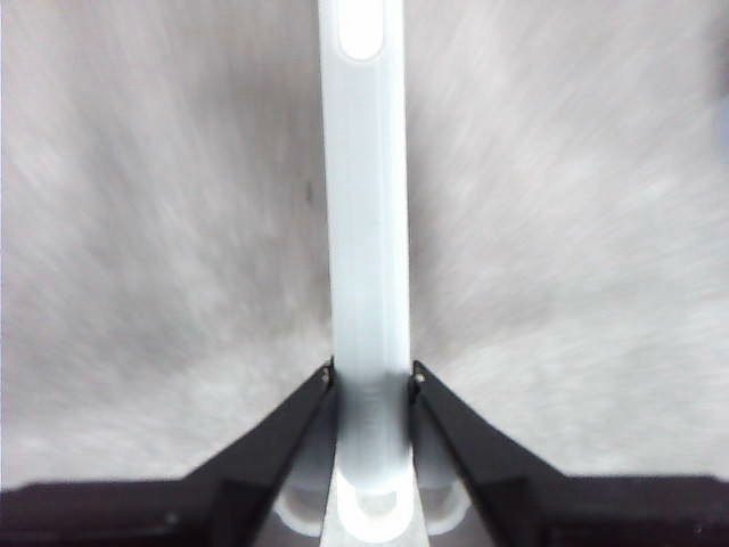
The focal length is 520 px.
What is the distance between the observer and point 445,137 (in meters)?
0.223

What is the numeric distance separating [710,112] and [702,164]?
0.086 feet

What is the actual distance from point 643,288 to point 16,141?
10.44 inches

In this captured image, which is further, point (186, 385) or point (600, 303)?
point (600, 303)

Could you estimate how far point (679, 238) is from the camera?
0.234 m

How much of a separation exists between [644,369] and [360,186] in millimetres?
176

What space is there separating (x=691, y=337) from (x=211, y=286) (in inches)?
8.19

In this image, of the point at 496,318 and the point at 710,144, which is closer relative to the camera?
the point at 496,318

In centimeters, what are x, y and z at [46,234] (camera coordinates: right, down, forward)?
(-12.5, -1.5, 19.9)

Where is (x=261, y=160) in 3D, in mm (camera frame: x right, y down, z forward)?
(-45, -47, 211)

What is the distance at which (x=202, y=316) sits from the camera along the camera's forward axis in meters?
0.203

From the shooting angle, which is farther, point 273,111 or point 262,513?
point 273,111

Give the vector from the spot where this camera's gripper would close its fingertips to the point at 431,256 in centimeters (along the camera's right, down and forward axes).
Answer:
(2.5, -3.4, 8.5)

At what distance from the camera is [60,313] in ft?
0.646

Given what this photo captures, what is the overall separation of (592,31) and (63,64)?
0.227m

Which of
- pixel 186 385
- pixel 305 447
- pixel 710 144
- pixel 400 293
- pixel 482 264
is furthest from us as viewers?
pixel 710 144

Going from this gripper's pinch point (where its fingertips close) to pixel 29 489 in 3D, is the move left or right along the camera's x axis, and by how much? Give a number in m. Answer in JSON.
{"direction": "left", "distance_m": 0.038}

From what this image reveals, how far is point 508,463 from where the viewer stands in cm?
8.3

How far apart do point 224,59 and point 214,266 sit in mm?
85

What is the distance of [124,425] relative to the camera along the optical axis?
7.71 inches

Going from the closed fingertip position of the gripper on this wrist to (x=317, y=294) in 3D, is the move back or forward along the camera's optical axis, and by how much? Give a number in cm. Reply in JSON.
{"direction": "forward", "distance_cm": 7.6}

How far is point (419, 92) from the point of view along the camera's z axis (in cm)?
22.3

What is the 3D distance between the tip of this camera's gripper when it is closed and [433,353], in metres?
0.085

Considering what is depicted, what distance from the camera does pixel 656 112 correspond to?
238 millimetres

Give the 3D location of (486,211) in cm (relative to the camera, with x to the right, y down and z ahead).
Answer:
(4.9, -2.7, 22.3)

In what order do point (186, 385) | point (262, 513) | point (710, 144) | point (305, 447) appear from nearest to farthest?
1. point (262, 513)
2. point (305, 447)
3. point (186, 385)
4. point (710, 144)

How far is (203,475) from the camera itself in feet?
0.255
